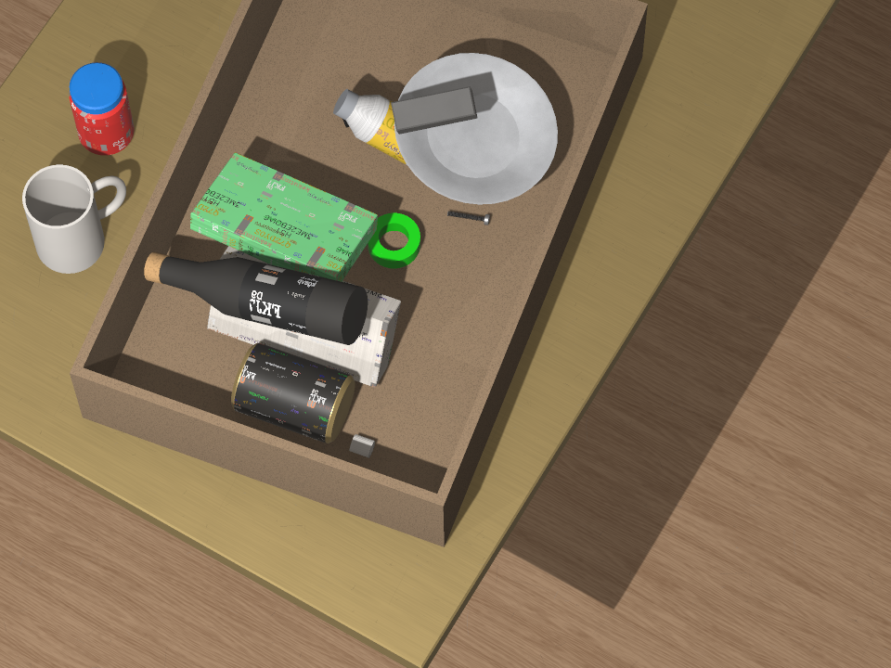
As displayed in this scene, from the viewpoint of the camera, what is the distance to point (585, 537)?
4272mm

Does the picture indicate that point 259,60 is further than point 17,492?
No

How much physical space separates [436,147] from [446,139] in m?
0.015

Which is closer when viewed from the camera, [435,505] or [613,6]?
[435,505]

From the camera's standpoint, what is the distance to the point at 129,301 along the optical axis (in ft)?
11.077

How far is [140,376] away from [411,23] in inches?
19.66

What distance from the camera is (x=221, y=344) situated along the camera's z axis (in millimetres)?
3420

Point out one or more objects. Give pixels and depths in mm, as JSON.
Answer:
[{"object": "cap", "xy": [362, 445], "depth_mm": 3355}, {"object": "plate", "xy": [486, 142], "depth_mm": 3458}]

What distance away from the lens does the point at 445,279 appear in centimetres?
344.7

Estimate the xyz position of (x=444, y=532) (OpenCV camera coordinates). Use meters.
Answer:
(-0.001, 0.199, 3.293)

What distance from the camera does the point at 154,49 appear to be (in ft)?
11.684

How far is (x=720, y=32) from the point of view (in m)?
3.565

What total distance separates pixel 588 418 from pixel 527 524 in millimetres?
170

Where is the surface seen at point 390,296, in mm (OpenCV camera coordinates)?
(-58, -39, 3440)

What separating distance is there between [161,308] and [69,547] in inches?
35.82

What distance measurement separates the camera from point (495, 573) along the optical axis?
4254 millimetres

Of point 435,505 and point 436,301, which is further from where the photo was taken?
point 436,301

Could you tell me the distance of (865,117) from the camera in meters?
4.511
